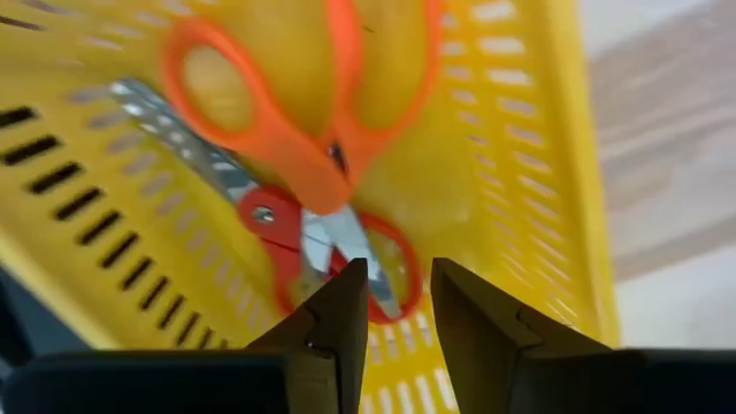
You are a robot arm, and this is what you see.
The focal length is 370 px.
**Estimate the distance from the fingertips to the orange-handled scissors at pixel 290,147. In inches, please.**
About 2.0 in from the orange-handled scissors at pixel 290,147.

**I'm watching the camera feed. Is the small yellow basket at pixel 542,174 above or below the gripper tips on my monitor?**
In the photo, the small yellow basket at pixel 542,174 is above the gripper tips.

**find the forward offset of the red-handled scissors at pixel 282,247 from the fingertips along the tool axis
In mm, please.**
Around 24 mm forward.

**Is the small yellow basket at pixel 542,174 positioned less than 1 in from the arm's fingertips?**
No

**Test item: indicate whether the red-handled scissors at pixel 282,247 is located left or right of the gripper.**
Left.

